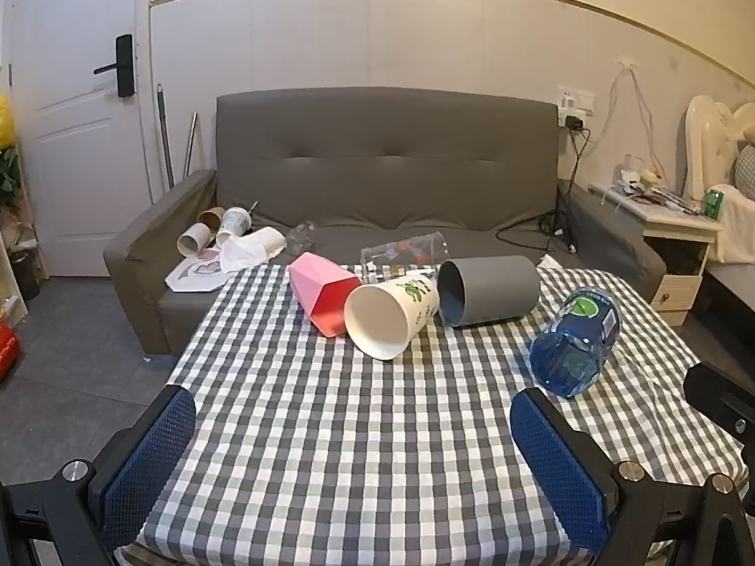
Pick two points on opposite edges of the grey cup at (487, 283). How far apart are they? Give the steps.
Physical span ≈ 6.6 cm
Endpoints: (485, 257), (492, 321)
Span in the image = √((492 - 485)² + (321 - 257)²) = 64 px
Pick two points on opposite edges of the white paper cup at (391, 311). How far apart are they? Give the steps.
Physical span ≈ 6.5 cm
Endpoints: (384, 282), (402, 350)
Span in the image = √((402 - 384)² + (350 - 282)²) = 70 px
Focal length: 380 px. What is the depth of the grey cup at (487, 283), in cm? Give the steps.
Distance = focal length × physical span / span in the image = 380 × 6.6 / 64 = 39.2 cm
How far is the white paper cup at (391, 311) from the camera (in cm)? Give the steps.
Distance = focal length × physical span / span in the image = 380 × 6.5 / 70 = 35.3 cm
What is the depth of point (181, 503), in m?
0.211
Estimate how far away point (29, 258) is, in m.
1.406
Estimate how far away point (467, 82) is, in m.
1.129
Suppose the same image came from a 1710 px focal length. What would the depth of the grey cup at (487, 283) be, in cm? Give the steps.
Distance = focal length × physical span / span in the image = 1710 × 6.6 / 64 = 176.3 cm
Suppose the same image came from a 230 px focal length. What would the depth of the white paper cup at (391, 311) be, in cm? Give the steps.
Distance = focal length × physical span / span in the image = 230 × 6.5 / 70 = 21.4 cm
